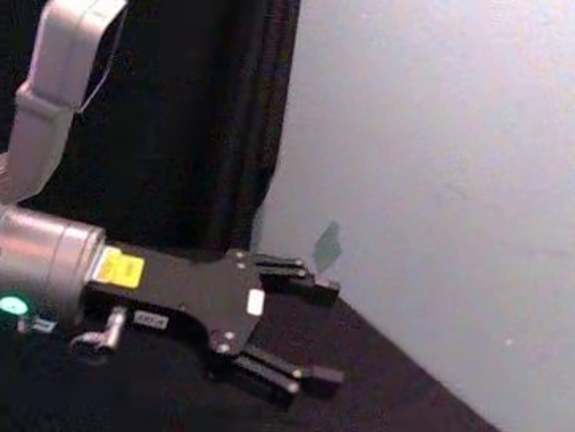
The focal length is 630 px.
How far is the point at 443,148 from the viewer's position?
65.2 cm

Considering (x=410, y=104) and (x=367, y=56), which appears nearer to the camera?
(x=410, y=104)

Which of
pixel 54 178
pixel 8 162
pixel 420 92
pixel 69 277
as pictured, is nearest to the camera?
pixel 8 162

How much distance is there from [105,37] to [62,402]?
0.969 feet

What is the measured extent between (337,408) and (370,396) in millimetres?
45

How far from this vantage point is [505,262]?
0.562m

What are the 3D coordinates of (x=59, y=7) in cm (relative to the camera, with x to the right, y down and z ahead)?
(-8.8, -8.0, 25.4)

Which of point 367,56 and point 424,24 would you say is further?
point 367,56

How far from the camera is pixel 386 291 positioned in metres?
0.720

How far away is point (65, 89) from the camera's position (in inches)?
10.56

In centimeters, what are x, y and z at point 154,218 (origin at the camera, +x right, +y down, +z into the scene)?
(-21.0, 0.5, 100.9)

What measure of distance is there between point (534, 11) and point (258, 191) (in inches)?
21.65

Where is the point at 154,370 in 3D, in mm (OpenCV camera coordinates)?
(-112, 131, 523)

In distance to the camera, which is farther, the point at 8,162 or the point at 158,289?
the point at 158,289

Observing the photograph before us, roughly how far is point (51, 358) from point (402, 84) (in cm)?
47.0

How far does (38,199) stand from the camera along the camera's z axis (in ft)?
3.040

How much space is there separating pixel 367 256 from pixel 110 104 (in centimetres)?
44.6

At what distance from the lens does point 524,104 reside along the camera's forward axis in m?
0.559

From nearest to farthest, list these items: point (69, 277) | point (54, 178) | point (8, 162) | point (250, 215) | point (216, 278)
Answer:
1. point (8, 162)
2. point (69, 277)
3. point (216, 278)
4. point (54, 178)
5. point (250, 215)

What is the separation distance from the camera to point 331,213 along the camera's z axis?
2.766 ft

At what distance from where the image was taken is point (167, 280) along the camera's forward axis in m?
0.355

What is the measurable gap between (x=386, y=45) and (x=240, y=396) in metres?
0.457

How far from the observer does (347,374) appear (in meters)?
0.592
